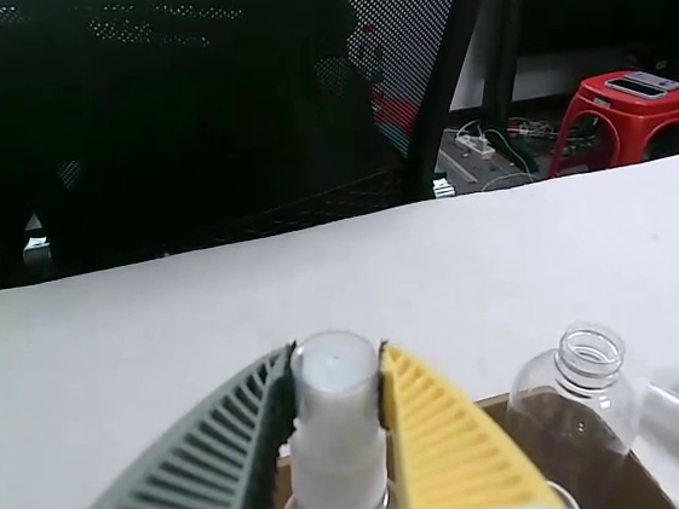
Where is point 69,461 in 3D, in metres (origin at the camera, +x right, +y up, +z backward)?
(-0.111, -0.085, -0.230)

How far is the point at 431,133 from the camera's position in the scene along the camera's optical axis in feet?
1.727

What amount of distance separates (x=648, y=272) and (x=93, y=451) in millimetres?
308

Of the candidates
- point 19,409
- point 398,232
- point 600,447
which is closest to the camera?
point 600,447

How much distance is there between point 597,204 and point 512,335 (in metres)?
0.142

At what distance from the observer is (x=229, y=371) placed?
26.3 centimetres

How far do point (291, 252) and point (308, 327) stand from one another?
57 mm

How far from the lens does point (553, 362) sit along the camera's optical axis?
0.583ft

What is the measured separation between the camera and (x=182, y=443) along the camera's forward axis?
0.093m

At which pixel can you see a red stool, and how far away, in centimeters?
(625,104), 132.1 centimeters

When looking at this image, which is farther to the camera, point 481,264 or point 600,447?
point 481,264

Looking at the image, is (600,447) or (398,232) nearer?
(600,447)

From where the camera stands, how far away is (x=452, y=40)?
476mm

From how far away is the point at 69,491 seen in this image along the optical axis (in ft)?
0.724

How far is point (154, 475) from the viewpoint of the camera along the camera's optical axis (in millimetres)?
86

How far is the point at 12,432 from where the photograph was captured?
0.780ft

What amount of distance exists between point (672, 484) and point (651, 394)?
4.4 centimetres

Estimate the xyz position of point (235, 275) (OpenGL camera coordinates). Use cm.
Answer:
(-5.9, -1.2, -31.0)
